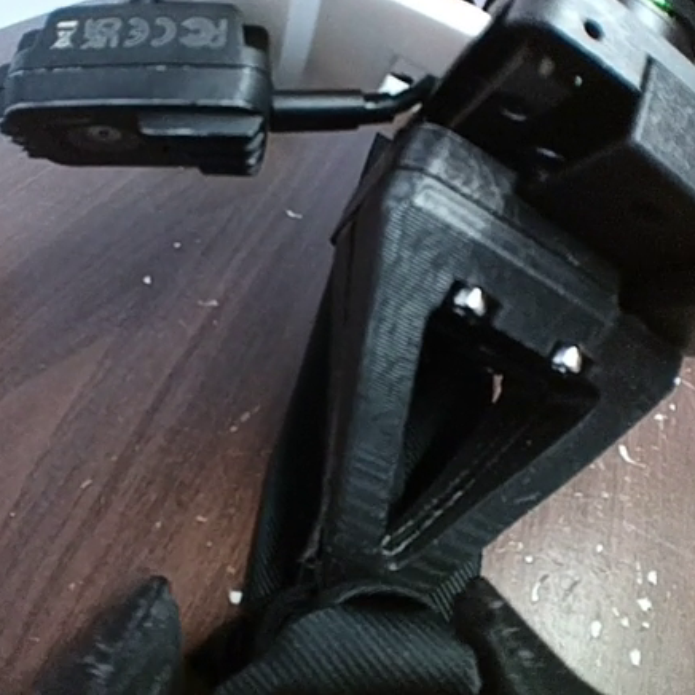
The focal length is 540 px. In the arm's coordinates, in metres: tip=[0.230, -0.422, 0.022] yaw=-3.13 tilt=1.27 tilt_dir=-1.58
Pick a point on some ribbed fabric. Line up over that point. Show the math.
Ribbed fabric: at (345, 647)
Spot straight below the gripper: (311, 624)
Offset right in the picture ≈ 0.002 m
Offset up in the picture ≈ -0.013 m
Picture right, in the arm's axes = (cos(yaw), sin(yaw)) = (cos(-3.13), sin(-3.13)) = (-1.000, -0.012)
Picture up, in the arm's axes = (-sin(yaw), cos(yaw)) = (0.012, -1.000)
Move = offset right × picture right + offset up × picture up = 0.002 × (-1.000, -0.012) + (-0.013) × (0.012, -1.000) = (-0.002, 0.013) m
New position = tip + move = (0.230, -0.422) + (-0.002, 0.013) = (0.228, -0.409) m
Length of the move = √((-0.002)² + 0.013²) = 0.013 m
Lined up already (within 0.02 m)? 0.013 < 0.02, so yes
